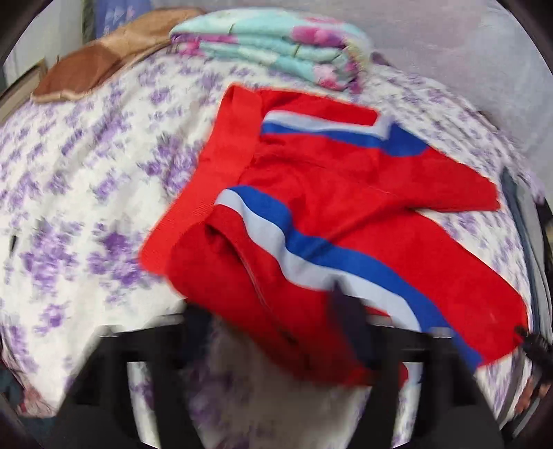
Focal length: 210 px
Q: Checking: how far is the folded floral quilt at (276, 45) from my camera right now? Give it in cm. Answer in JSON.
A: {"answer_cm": 29.1}
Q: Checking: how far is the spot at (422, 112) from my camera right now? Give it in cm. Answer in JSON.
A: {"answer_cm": 43.8}
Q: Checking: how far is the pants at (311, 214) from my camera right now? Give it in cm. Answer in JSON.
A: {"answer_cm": 15.7}
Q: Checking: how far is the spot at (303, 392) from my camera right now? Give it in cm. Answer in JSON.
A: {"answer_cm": 10.2}
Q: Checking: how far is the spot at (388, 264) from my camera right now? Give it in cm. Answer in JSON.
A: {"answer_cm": 15.5}
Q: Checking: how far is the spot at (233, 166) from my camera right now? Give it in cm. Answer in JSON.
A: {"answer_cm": 17.3}
